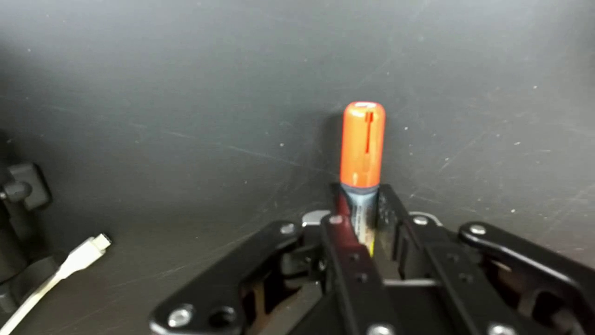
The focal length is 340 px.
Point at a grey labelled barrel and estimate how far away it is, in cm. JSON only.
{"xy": [362, 209], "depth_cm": 16.2}
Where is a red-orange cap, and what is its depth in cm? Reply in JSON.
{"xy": [362, 144], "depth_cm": 15.1}
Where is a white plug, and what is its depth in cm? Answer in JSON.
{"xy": [83, 255], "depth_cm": 18.8}
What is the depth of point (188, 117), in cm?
17.2
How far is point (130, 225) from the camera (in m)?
0.191
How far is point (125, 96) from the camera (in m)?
0.168
